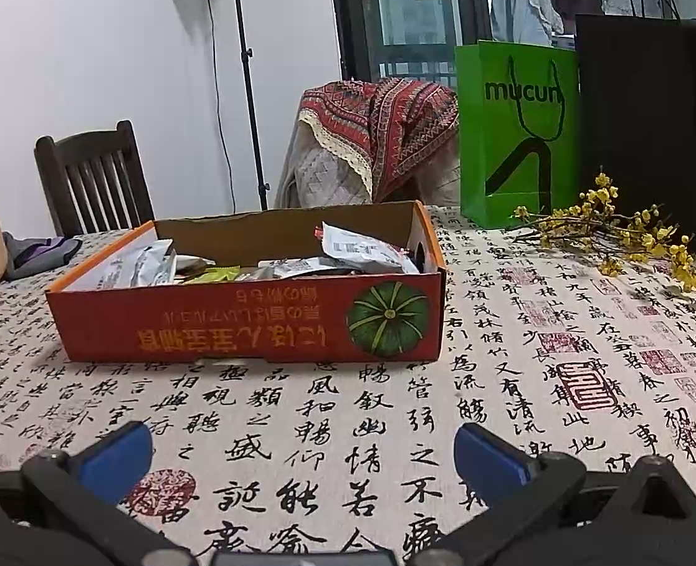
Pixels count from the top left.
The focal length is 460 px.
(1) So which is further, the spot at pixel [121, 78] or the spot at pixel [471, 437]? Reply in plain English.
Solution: Measured from the camera, the farther of the spot at pixel [121, 78] and the spot at pixel [471, 437] is the spot at pixel [121, 78].
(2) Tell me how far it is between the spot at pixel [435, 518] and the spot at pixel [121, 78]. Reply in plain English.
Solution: In the real scene, the spot at pixel [435, 518] and the spot at pixel [121, 78] are separated by 1484 mm, point to point.
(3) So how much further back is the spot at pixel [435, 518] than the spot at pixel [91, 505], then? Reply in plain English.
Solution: The difference in camera distance, the spot at pixel [435, 518] minus the spot at pixel [91, 505], is 143 mm.
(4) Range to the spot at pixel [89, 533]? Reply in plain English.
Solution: The spot at pixel [89, 533] appears at a camera distance of 54 mm.
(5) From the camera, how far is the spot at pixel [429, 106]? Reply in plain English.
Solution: The spot at pixel [429, 106] is at a depth of 1187 mm.
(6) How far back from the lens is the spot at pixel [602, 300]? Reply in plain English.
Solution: The camera's distance to the spot at pixel [602, 300] comes out to 413 mm.
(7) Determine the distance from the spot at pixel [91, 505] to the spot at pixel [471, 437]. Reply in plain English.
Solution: Straight-line distance, the spot at pixel [91, 505] to the spot at pixel [471, 437]: 96 mm.
